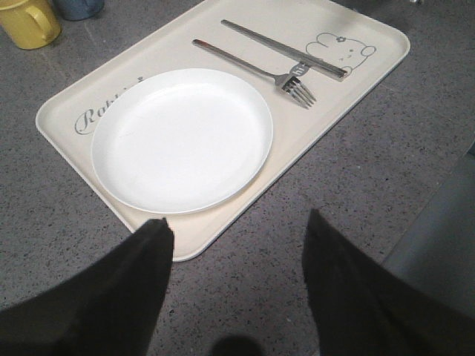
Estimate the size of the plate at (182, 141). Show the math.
Physical span: about 18.0 cm
Opposite edges: (92, 151), (272, 131)
Apparent span = sqrt((272 - 92)^2 + (151 - 131)^2) = 181 px
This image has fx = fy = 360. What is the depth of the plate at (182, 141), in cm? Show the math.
Distance from the camera = focal length * physical span / apparent span = 360 * 18.0 / 181 = 35.8 cm
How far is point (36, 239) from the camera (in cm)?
33.7
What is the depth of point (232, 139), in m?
0.37
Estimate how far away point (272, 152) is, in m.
0.36
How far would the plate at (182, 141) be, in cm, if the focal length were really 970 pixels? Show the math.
Distance from the camera = focal length * physical span / apparent span = 970 * 18.0 / 181 = 96.5 cm
